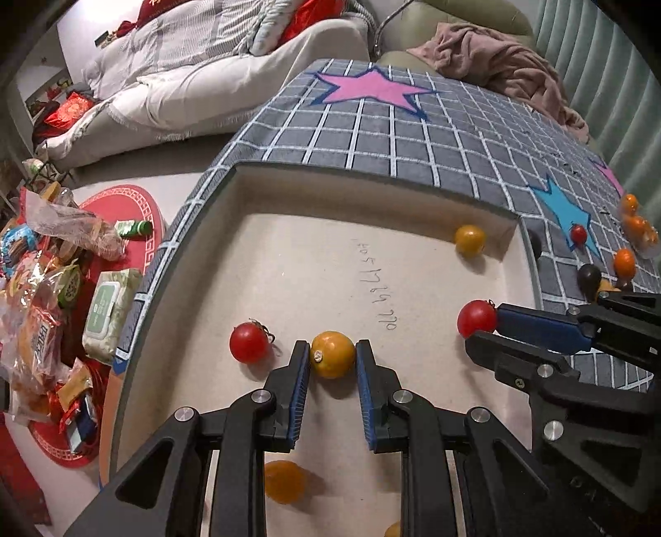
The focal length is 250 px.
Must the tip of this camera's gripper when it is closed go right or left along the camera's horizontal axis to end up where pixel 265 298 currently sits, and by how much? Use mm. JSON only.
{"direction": "left", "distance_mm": 40}

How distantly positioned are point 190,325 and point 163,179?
1.302 metres

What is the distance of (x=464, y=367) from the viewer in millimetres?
125

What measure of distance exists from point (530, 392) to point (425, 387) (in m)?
0.061

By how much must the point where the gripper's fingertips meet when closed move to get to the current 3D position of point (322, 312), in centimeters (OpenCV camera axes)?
(-0.6, -1.8, 1.0)

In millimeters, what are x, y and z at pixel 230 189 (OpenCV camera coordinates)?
(-70, -63, 156)

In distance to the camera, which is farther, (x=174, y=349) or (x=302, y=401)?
(x=174, y=349)

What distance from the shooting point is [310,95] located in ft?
0.917

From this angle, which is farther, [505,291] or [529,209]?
[529,209]

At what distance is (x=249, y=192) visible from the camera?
0.560 feet

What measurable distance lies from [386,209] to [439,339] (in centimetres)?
9.0

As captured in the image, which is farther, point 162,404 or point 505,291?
point 505,291

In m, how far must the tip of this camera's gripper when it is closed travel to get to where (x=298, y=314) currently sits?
0.027

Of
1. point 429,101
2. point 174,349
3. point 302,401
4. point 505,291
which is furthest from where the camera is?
point 429,101

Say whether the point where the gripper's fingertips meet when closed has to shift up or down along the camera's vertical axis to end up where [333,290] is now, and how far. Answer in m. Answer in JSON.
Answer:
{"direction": "up", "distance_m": 0.030}

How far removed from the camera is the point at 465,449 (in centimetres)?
6.1

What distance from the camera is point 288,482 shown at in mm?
87

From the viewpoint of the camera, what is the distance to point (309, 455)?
0.346ft

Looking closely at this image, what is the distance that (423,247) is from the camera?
161mm

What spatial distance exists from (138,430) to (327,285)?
14.1cm

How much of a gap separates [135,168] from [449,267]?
1696 millimetres

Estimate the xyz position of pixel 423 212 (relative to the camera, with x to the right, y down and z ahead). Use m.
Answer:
(0.060, -0.047, 0.158)

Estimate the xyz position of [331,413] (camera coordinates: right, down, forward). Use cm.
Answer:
(-0.1, 6.5, 11.6)

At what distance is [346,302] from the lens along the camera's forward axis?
0.143 meters

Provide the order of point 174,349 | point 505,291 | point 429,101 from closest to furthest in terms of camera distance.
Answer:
1. point 174,349
2. point 505,291
3. point 429,101

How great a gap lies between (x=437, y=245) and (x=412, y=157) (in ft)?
0.352

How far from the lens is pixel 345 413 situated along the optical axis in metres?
0.116
